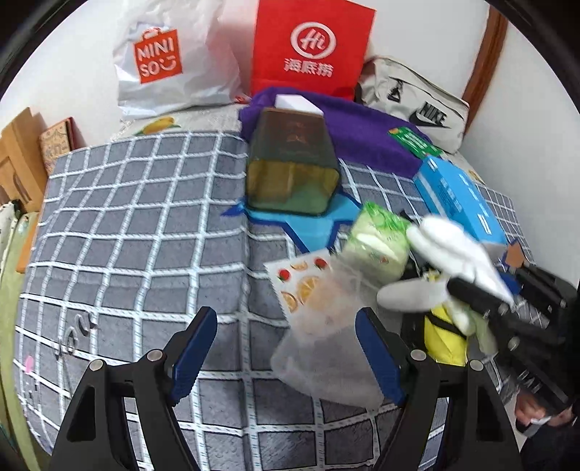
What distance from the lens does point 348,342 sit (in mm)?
151

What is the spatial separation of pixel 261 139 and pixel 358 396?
0.22m

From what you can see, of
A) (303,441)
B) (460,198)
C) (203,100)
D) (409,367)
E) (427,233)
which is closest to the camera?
(409,367)

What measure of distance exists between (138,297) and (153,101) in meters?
0.37

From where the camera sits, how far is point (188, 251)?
17.4 centimetres

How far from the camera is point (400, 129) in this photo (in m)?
0.38

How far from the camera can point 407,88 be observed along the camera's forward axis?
35.2 cm

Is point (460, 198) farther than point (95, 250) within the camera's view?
Yes

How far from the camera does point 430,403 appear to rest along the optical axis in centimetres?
4.5

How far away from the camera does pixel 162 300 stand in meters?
0.14

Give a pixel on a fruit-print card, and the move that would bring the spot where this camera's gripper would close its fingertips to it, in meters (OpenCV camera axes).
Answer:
[301,275], offset (0.011, -0.017, 0.034)

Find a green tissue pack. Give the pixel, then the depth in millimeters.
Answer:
[377,239], 179 millimeters

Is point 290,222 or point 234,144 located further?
point 234,144

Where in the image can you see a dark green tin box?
(294,163)

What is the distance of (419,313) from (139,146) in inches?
14.49

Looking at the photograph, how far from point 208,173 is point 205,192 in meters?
0.03

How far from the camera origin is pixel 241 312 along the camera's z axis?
0.15 m

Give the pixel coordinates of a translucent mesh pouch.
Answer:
[323,326]

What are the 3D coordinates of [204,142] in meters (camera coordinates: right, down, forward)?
(-0.105, -0.140, 0.248)

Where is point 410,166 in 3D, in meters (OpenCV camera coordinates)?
(0.185, -0.128, 0.277)

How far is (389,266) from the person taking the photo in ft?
0.55
